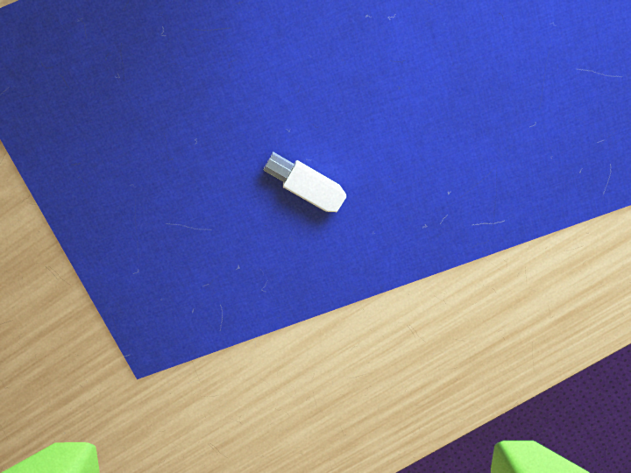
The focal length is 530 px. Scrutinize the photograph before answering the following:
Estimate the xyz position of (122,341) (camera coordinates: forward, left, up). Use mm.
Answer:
(363, 132, -71)

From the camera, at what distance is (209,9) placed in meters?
0.299

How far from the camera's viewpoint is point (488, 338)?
0.376 metres

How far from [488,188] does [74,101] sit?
257mm

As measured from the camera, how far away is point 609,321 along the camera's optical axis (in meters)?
0.376

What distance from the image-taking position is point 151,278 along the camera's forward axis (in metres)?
0.350

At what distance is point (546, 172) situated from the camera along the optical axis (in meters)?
0.337

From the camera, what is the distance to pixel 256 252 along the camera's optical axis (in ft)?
1.137

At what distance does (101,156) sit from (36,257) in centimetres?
8.2

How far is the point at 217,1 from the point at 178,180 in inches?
4.17

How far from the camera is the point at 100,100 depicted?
312mm

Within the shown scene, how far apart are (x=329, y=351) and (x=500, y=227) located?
0.470 feet

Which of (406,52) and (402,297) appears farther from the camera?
(402,297)

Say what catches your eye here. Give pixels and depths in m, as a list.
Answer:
- plug [306, 183]: 0.320 m

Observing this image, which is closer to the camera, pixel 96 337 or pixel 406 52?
pixel 406 52

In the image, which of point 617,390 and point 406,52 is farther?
point 617,390

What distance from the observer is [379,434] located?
399 millimetres

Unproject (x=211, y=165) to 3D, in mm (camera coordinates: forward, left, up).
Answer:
(327, 64, 44)
